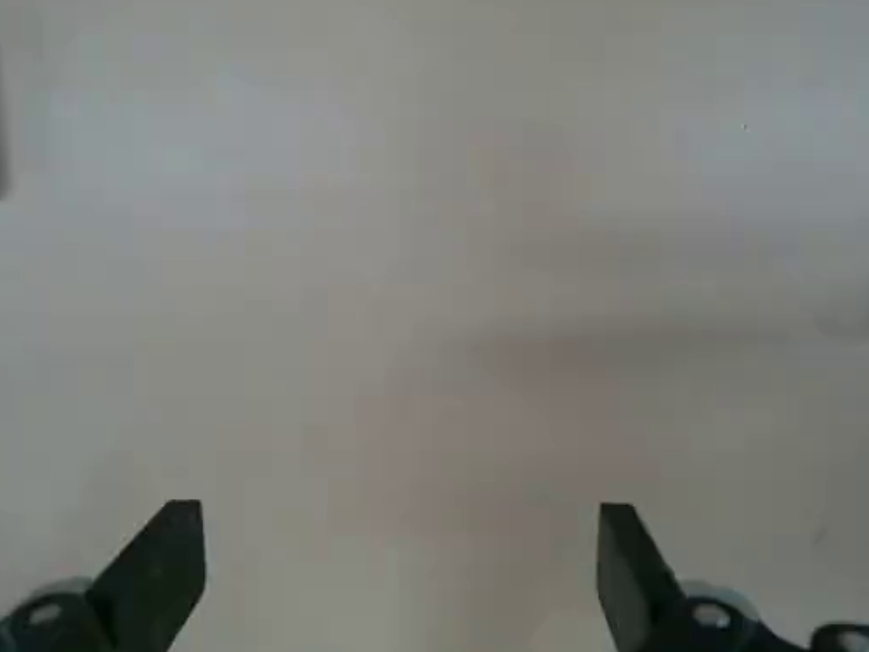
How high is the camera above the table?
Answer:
0.594 metres.
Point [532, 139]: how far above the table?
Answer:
0.000 metres.
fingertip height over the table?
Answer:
0.447 metres.
